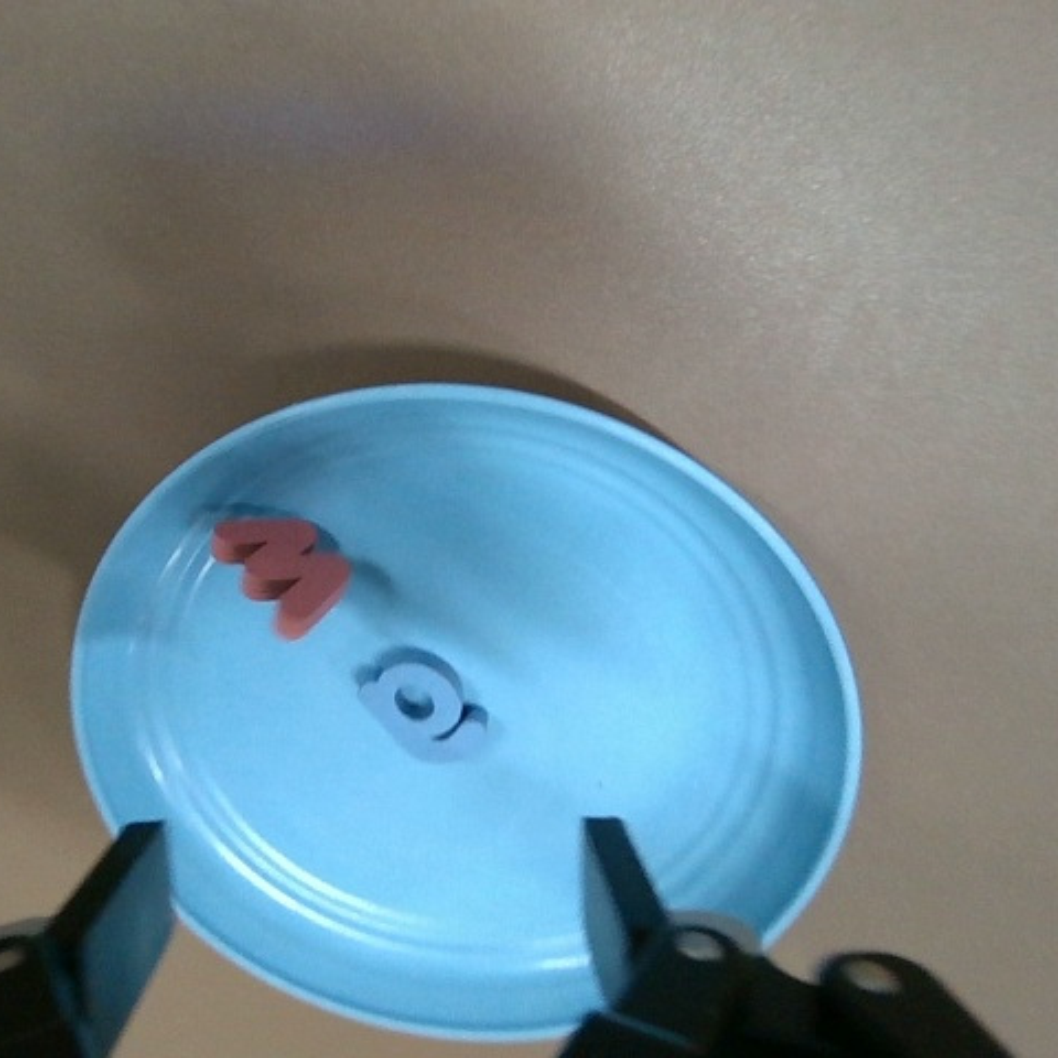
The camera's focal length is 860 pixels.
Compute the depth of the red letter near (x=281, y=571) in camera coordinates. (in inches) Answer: It's roughly 8.1 inches from the lens.
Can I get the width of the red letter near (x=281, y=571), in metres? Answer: About 0.032 metres across.
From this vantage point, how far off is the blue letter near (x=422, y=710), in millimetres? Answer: 225 millimetres, roughly.
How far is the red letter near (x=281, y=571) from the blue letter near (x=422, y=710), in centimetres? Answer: They're about 5.4 centimetres apart.
